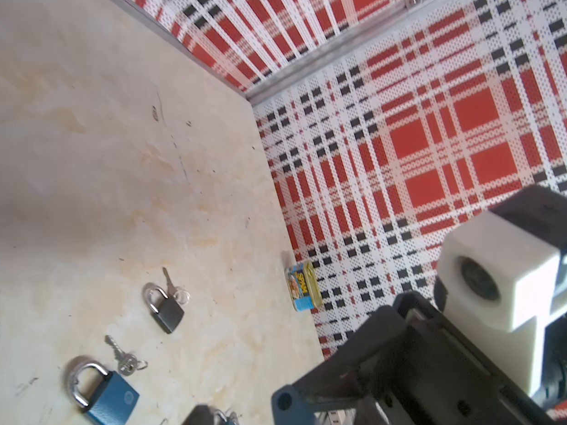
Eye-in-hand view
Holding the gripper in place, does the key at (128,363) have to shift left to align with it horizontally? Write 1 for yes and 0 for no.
0
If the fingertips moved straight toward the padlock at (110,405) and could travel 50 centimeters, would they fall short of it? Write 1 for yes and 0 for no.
0
